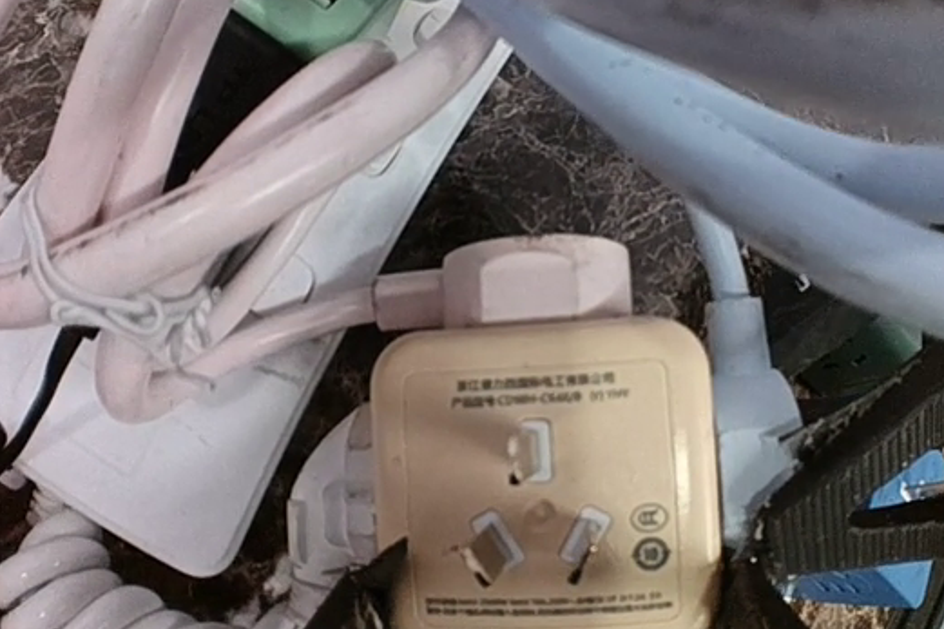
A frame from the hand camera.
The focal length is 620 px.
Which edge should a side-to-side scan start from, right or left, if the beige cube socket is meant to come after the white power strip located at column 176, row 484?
Left.
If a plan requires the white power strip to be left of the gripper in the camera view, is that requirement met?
Yes.
